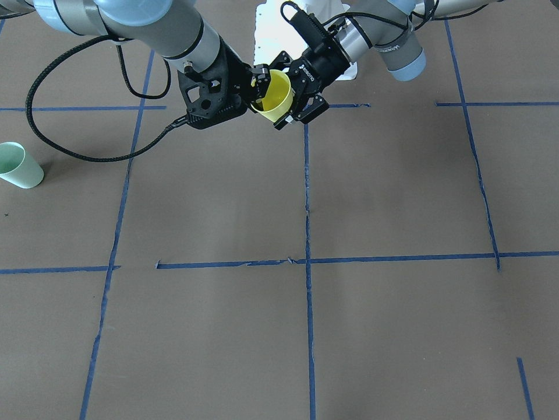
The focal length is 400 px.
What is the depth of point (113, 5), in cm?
42.0
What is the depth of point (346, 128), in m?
0.97
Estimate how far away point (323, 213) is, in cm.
88.2
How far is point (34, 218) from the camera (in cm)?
84.7
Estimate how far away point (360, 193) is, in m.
0.91
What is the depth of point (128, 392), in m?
0.72
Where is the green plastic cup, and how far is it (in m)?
(10, 160), 0.850 m
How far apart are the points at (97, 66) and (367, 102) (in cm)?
68.5
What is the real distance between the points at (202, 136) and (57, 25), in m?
0.46
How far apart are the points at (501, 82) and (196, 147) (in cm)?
79.4
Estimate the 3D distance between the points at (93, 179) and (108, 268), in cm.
21.6
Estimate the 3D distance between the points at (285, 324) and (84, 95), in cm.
74.0
